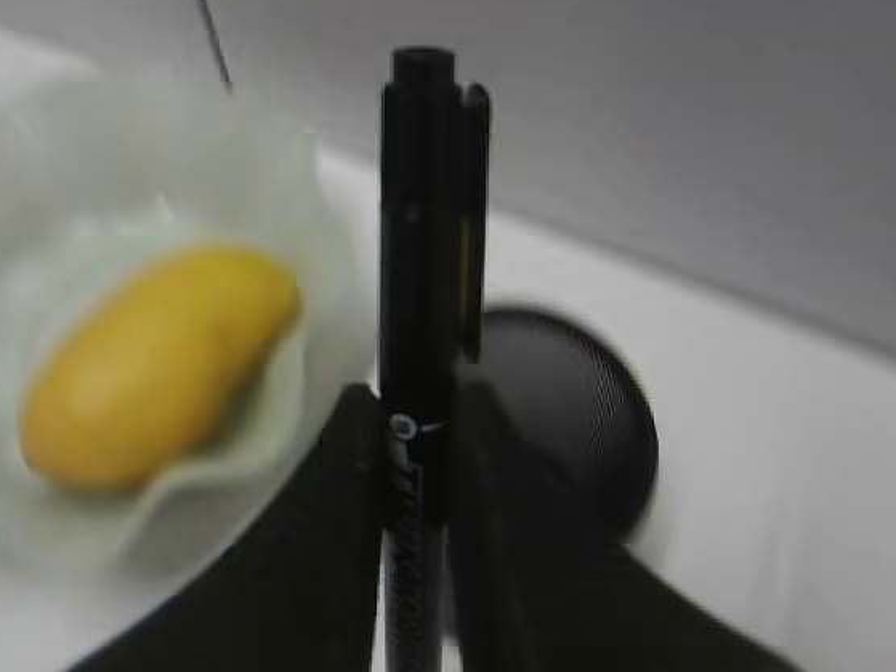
Q1. To put the yellow mango dead centre, is aiming the camera a bit more to the right the correct fix?
A1. no

Q2. Cropping away the half of the image without the yellow mango, which half would be kept, right or left?
A2. left

